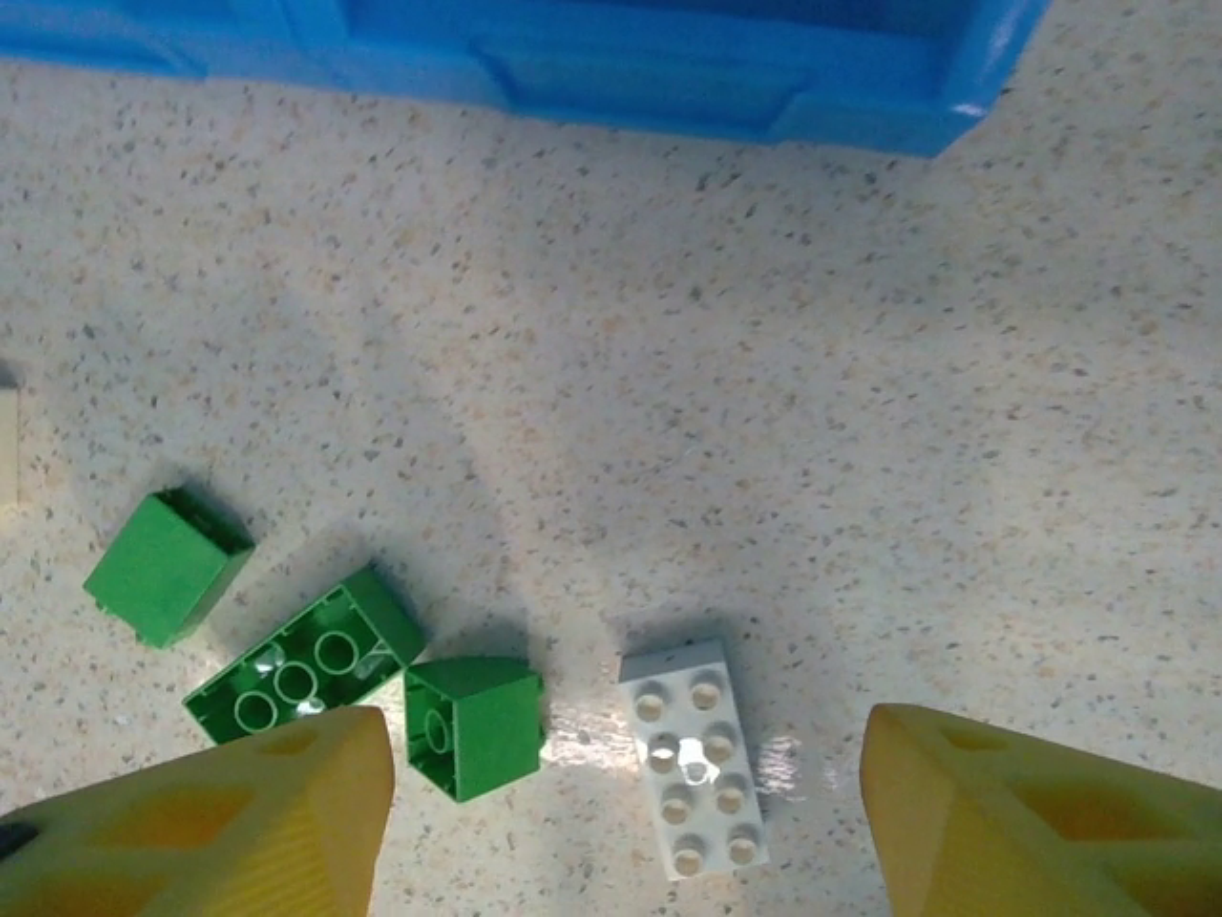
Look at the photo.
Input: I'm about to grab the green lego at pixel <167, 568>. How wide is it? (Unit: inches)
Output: Approx. 1.3 in
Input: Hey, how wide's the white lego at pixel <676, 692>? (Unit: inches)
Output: Approx. 1.2 in
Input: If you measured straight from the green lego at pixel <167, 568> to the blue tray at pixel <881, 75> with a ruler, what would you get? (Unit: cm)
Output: Approx. 23.2 cm
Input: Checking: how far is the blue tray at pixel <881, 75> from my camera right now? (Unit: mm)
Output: Approx. 159 mm
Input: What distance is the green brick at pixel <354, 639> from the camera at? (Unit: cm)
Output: Approx. 21.7 cm
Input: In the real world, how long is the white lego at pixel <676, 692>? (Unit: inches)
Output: Approx. 2.6 in
